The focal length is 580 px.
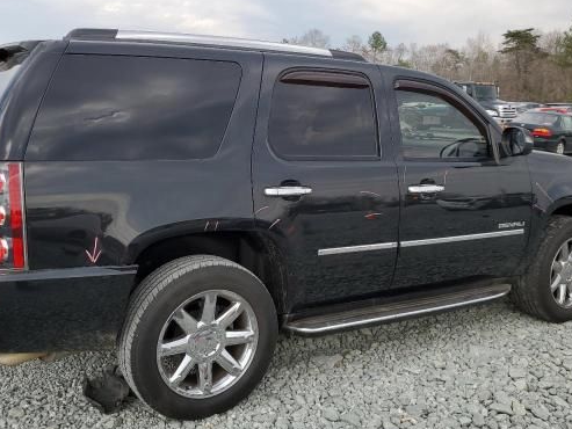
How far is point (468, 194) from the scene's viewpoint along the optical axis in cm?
361

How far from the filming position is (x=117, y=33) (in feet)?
9.68

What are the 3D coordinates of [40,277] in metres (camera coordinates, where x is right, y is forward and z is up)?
(-1.06, 2.46, -0.27)

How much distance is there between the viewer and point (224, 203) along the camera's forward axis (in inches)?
111

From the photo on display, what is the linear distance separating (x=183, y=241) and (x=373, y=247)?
1059 mm

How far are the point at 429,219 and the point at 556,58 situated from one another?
2866 inches

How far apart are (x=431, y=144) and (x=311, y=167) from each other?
0.95 m

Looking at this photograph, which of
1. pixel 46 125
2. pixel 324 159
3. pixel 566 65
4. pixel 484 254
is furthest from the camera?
pixel 566 65

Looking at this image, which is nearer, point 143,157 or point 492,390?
point 143,157

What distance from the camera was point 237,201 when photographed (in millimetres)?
2848

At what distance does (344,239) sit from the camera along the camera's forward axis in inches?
124

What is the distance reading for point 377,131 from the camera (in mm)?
3378

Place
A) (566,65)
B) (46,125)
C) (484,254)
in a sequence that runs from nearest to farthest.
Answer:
(46,125) → (484,254) → (566,65)

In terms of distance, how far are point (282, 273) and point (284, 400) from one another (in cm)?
69

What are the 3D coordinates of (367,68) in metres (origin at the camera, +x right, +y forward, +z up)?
(0.48, 3.43, 0.86)

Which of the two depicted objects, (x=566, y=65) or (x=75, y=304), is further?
(x=566, y=65)

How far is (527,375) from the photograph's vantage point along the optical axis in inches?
136

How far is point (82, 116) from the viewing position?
2.59 metres

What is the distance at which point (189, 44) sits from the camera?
2.95 metres

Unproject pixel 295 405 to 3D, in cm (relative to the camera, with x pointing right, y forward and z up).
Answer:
(5, 306, -101)

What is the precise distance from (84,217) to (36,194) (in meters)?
0.22

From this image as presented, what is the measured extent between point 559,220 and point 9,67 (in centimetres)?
366

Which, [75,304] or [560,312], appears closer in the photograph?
[75,304]
